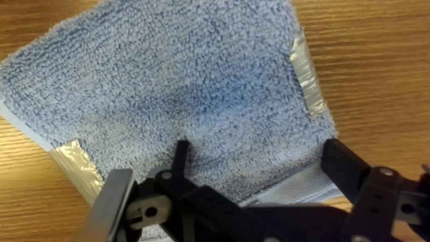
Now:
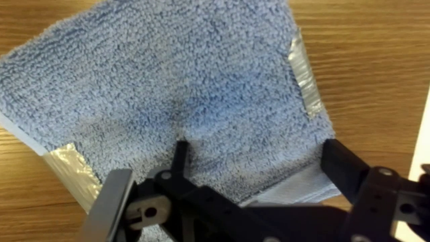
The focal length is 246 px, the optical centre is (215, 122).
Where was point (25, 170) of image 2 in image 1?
hidden
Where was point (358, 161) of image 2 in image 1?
on the gripper
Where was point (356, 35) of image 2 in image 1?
out of view
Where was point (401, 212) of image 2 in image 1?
on the gripper
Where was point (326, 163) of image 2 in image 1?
on the gripper
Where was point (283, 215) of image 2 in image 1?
on the gripper
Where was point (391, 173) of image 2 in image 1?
on the gripper
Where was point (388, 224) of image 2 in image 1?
on the gripper
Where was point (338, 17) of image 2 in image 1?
out of view
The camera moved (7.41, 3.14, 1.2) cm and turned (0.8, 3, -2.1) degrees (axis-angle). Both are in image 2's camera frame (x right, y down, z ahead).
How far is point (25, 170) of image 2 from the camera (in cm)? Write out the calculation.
Match in image 1: hidden, so can't triangulate
Depth by eye ≈ 16.6 cm
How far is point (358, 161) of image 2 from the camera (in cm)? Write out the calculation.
Match in image 1: it moves with the camera, so can't triangulate
Depth by eye ≈ 12.9 cm
